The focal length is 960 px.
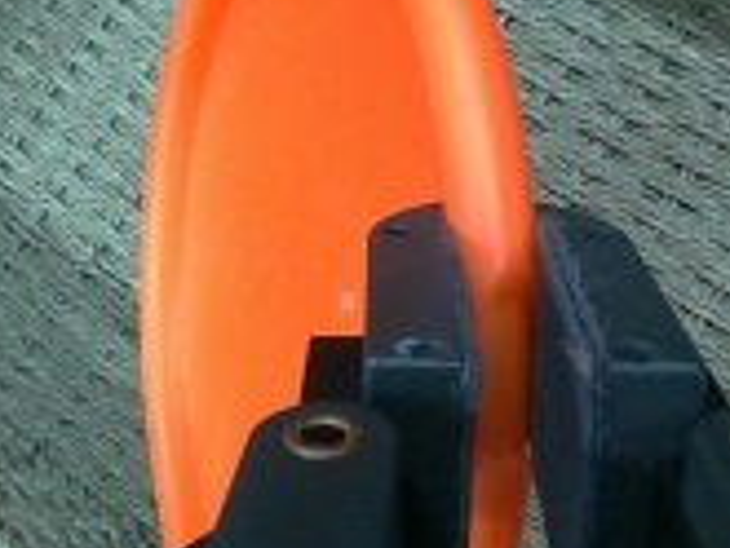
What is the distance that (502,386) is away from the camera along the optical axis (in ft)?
0.31

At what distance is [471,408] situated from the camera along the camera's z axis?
0.08 m

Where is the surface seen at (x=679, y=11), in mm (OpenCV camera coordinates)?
(98, -82, 291)

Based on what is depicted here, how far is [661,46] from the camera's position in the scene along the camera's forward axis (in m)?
0.29

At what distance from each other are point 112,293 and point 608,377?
0.27 metres

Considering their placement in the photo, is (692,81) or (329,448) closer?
(329,448)

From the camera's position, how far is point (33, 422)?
12.54 inches

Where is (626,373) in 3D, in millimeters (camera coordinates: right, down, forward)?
(20, 8, 74)

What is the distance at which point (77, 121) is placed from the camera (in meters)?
0.34

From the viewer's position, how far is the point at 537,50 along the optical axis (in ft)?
0.99

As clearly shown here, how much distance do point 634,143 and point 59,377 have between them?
199mm

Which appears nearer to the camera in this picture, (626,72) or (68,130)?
(626,72)

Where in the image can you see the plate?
(311, 148)

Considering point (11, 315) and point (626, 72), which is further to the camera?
point (11, 315)

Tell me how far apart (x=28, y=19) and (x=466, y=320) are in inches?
12.74

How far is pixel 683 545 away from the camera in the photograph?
0.07 metres

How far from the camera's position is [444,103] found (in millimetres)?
99

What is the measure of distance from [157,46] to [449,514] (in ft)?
0.96
